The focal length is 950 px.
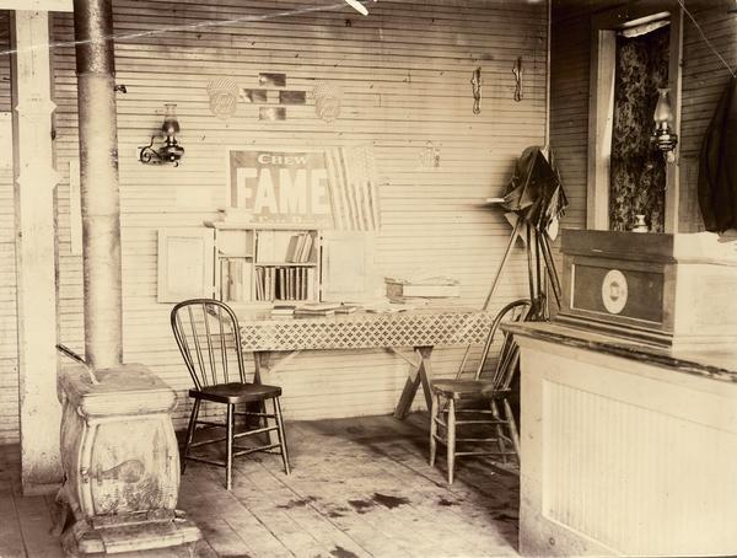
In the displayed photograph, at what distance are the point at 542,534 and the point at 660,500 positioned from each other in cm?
82

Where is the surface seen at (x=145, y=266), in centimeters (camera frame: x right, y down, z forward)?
(-163, -9, 692)

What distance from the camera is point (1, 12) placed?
639 centimetres

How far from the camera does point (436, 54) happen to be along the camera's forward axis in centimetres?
757

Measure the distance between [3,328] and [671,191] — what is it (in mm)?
4731

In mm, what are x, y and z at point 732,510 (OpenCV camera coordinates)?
(1162, 739, 3027)

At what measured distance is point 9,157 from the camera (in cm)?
639

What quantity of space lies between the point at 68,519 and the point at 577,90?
5154mm

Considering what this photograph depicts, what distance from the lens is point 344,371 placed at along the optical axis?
24.6 ft

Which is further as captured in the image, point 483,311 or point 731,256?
point 483,311

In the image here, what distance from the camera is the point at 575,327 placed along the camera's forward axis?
3.98 meters

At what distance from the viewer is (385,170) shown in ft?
24.5

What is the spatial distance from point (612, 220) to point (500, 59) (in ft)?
5.32

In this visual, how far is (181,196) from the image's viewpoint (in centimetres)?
695

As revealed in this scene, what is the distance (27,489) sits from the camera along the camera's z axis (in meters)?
5.30

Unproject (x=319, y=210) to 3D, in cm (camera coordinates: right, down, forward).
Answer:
(-37, -52, 727)

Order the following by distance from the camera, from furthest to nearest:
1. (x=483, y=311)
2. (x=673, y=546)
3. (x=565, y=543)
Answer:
(x=483, y=311)
(x=565, y=543)
(x=673, y=546)

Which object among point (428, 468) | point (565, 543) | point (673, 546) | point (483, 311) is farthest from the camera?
point (483, 311)

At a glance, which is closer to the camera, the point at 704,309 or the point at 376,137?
the point at 704,309

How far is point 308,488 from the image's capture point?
545cm

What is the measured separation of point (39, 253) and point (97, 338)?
1120 millimetres

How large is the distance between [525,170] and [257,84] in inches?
85.7
